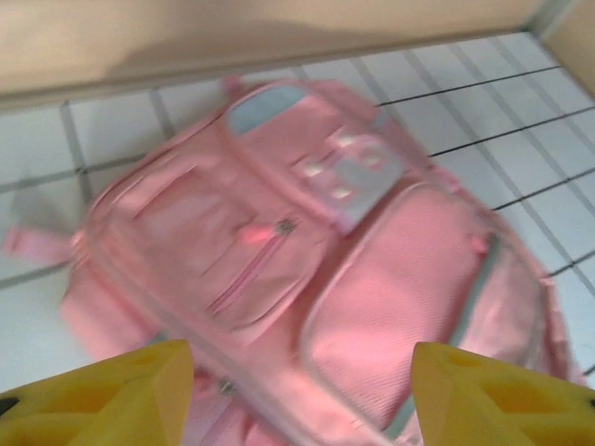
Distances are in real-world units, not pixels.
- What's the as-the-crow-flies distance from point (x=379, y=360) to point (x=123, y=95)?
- 40.9 cm
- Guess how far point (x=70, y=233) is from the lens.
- 35.8 cm
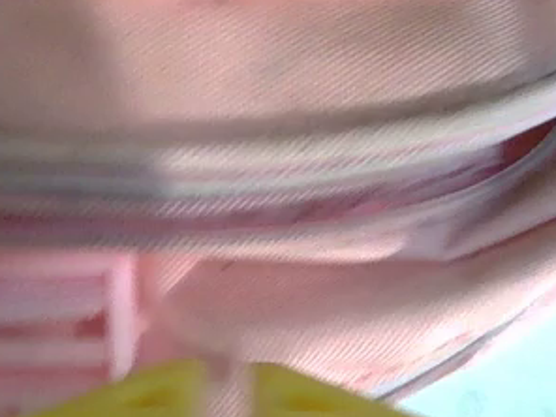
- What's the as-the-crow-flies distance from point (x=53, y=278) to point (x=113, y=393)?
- 4.9 cm
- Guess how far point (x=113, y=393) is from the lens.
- 8.2 cm
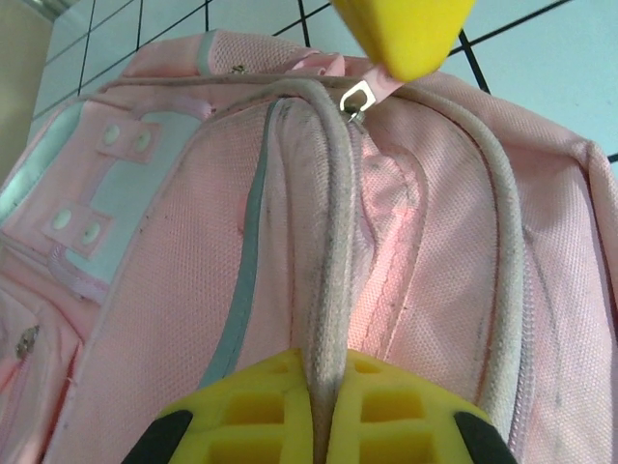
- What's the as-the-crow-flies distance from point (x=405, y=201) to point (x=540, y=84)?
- 14.7 cm
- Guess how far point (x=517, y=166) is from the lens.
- 13.3 cm
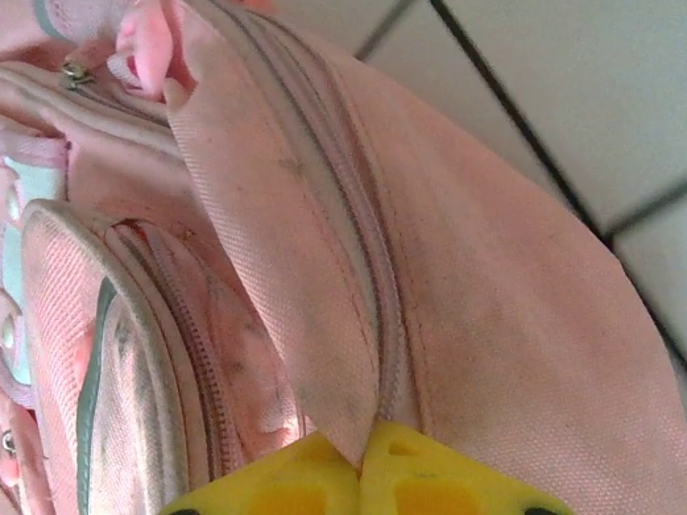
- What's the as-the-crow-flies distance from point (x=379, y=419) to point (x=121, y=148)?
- 11.7 cm
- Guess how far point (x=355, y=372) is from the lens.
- 8.5 cm
